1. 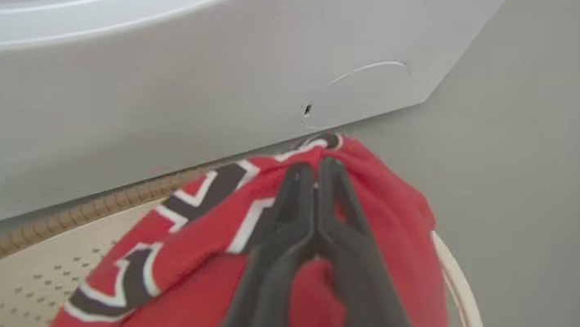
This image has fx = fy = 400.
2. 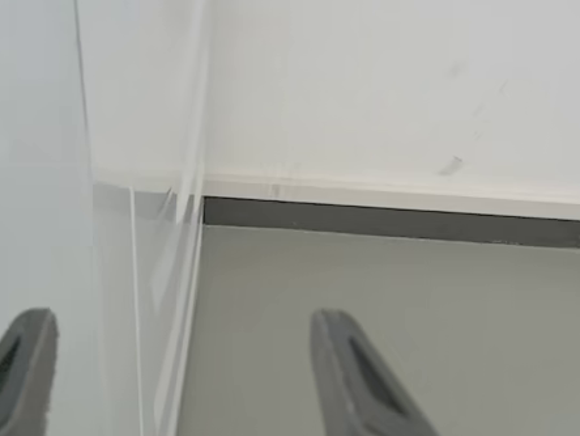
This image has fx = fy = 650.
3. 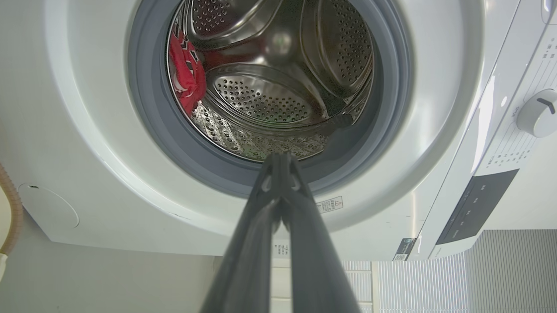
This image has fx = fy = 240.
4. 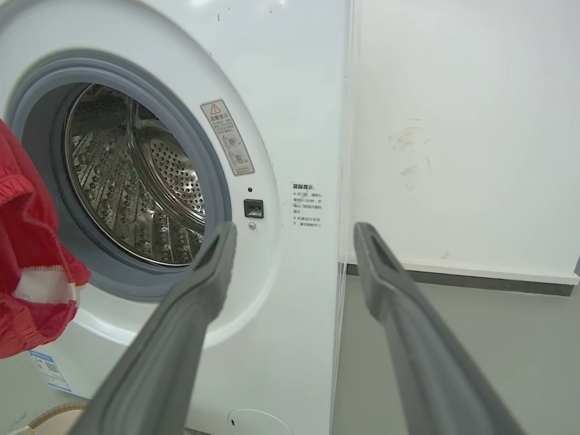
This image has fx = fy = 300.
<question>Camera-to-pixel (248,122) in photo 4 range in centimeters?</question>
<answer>~30.1 cm</answer>
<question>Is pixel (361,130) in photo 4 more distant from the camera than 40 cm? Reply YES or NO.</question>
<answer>YES</answer>
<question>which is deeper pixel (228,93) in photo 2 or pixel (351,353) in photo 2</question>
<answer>Pixel (228,93) in photo 2</answer>
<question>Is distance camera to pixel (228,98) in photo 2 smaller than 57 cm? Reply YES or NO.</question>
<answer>NO</answer>
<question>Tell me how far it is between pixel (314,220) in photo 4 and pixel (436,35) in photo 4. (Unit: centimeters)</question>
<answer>~68.3 cm</answer>
